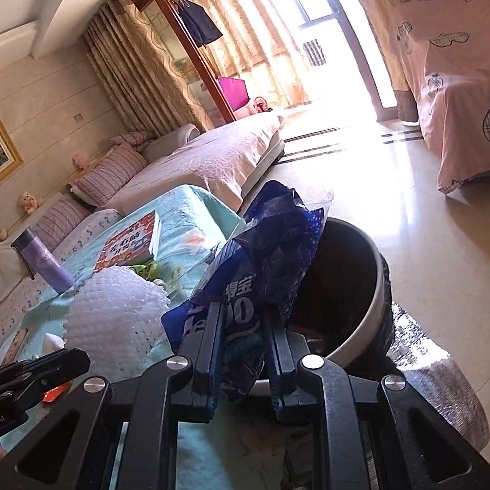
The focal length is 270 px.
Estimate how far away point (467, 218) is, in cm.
73.6
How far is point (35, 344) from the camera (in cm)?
46.9
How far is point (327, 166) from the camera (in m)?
1.58
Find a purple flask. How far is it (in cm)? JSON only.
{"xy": [29, 244], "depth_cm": 52.2}
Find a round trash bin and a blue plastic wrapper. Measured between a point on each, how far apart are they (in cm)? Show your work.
Round trash bin: at (344, 300), depth ≈ 30.2 cm
Blue plastic wrapper: at (260, 266), depth ≈ 11.5 cm
Offset in the image plane ≈ 12.9 cm
Depth offset = 30.2 − 11.5 = 18.7 cm
Straight-line distance = √(offset in the image plane² + depth offset²) = √(12.9² + 18.7²) = 22.7 cm
